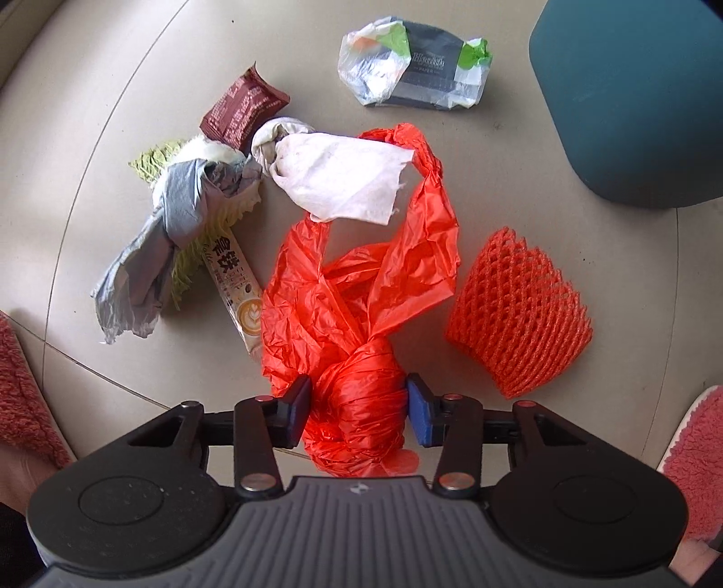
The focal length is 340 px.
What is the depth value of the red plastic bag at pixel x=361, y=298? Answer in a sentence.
The depth of the red plastic bag at pixel x=361, y=298 is 0.148 m.
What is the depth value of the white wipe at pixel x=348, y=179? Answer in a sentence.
The depth of the white wipe at pixel x=348, y=179 is 0.135 m.
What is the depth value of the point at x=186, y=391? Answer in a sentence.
The depth of the point at x=186, y=391 is 0.215 m.
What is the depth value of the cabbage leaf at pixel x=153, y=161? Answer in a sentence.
The depth of the cabbage leaf at pixel x=153, y=161 is 0.217 m.
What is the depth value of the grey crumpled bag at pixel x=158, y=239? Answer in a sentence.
The depth of the grey crumpled bag at pixel x=158, y=239 is 0.167 m.
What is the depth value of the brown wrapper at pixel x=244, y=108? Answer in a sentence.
The depth of the brown wrapper at pixel x=244, y=108 is 0.200 m.
